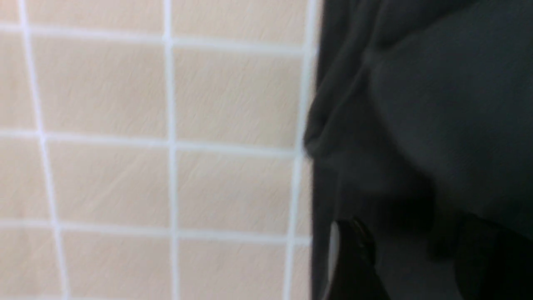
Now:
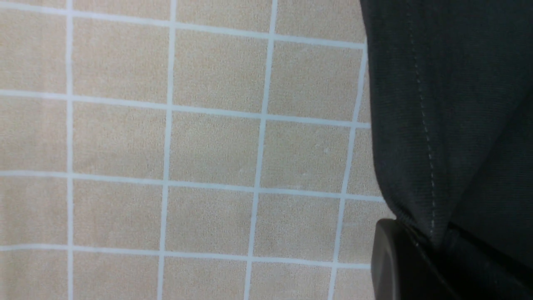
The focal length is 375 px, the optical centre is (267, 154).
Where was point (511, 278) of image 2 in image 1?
on the gripper
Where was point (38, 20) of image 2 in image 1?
out of view
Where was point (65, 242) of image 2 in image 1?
out of view
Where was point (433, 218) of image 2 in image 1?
on the gripper
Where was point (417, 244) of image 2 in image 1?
on the gripper
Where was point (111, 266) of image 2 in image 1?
out of view
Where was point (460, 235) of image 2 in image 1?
on the gripper
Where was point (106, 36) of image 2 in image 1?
out of view
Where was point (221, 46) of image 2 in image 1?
out of view
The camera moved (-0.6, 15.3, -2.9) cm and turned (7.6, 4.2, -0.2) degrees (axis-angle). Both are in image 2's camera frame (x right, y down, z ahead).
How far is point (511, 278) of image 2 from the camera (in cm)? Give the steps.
Match in image 1: it moves with the camera, so can't triangulate
Depth ≈ 8.0 cm
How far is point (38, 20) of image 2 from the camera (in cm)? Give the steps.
Match in image 1: out of view, so can't triangulate
Depth ≈ 17.5 cm
